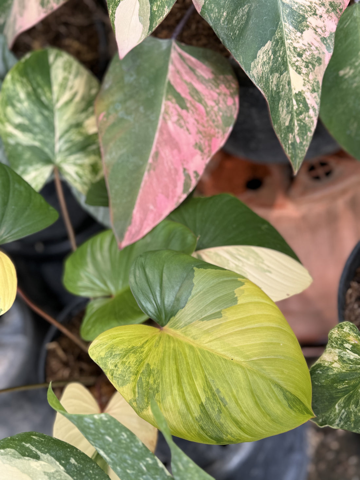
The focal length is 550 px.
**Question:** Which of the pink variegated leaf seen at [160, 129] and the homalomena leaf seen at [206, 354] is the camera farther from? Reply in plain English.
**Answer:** Measured from the camera, the farther of the pink variegated leaf seen at [160, 129] and the homalomena leaf seen at [206, 354] is the pink variegated leaf.

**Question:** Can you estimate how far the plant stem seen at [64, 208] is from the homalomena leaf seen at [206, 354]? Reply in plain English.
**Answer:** A straight line from the homalomena leaf seen at [206, 354] to the plant stem seen at [64, 208] would be 23.1 cm long.

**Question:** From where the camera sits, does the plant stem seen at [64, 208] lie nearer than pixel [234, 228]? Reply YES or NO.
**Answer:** NO.

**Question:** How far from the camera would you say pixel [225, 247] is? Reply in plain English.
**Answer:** Looking through the camera, pixel [225, 247] is about 46.0 cm away.

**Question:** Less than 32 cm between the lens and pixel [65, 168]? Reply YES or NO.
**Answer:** NO.

